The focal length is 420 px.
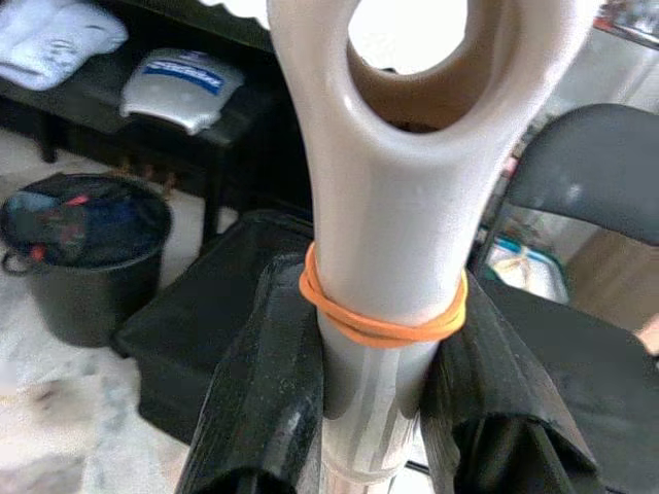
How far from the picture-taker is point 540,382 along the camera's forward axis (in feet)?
0.208

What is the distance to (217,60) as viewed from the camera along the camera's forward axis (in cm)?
86.9

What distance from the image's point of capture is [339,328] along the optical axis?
0.062m

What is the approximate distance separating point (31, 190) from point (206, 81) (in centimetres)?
40.6

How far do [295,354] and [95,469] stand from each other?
0.892m

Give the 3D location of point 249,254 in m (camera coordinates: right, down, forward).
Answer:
(-0.185, 0.020, 0.910)

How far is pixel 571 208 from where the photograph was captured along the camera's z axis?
677 millimetres

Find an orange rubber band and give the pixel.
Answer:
(383, 323)

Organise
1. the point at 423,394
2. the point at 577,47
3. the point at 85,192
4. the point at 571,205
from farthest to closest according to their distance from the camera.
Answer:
the point at 85,192 → the point at 571,205 → the point at 423,394 → the point at 577,47

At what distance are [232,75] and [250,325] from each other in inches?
35.50

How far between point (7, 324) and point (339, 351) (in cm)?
109.6

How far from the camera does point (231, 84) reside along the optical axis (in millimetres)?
857

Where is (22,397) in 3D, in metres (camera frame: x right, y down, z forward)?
(-0.602, 0.293, 0.801)

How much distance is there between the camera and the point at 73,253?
0.765 meters

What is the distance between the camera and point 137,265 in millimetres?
788

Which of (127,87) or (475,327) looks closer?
(475,327)

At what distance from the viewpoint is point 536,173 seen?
0.659 m

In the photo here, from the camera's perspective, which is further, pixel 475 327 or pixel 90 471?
pixel 90 471
